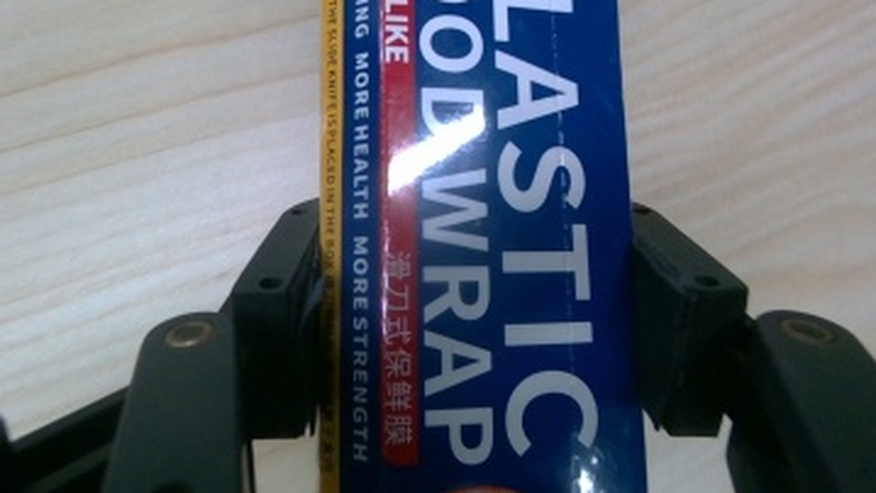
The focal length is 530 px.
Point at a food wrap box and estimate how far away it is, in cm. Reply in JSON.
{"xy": [481, 403], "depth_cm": 7.7}
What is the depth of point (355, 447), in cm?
7.5
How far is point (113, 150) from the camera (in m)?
0.133
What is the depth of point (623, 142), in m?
0.088
